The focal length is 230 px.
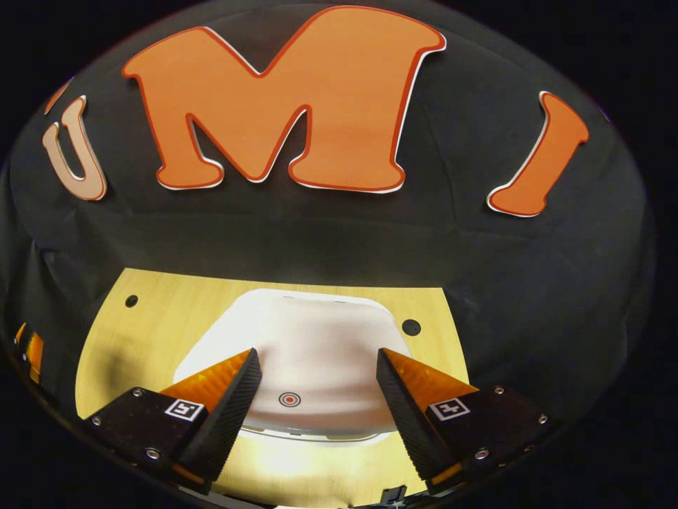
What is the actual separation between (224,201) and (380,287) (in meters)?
0.435

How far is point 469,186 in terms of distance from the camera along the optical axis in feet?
0.913

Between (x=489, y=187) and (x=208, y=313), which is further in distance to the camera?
(x=208, y=313)

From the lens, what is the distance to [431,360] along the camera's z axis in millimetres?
449

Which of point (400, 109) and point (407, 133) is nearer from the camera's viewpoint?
point (400, 109)

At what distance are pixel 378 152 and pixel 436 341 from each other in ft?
1.629

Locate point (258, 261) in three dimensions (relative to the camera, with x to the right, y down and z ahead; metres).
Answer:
(-0.163, 0.017, 0.442)

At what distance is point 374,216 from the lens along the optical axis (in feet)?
1.086

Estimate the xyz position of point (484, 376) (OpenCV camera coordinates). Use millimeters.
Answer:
(576, 512, 609)

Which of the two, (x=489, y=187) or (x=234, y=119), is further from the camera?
(x=489, y=187)

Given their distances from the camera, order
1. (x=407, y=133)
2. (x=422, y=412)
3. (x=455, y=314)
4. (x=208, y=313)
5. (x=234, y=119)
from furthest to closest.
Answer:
(x=455, y=314) > (x=208, y=313) > (x=407, y=133) > (x=234, y=119) > (x=422, y=412)

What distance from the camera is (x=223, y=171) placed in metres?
0.239

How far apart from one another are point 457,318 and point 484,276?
221 mm

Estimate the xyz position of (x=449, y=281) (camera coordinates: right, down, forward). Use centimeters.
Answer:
(29.7, 7.9, 55.2)

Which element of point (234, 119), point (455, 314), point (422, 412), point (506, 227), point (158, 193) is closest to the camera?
point (422, 412)

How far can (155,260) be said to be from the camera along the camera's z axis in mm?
440

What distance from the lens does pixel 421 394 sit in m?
0.085

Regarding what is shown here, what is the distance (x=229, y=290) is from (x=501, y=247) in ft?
2.201

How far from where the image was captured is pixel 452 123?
0.645 ft

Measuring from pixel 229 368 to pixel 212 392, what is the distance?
0.095 ft

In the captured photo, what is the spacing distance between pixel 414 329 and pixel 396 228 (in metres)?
0.315

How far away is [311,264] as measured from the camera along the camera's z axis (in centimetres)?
45.7

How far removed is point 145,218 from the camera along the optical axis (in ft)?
0.975
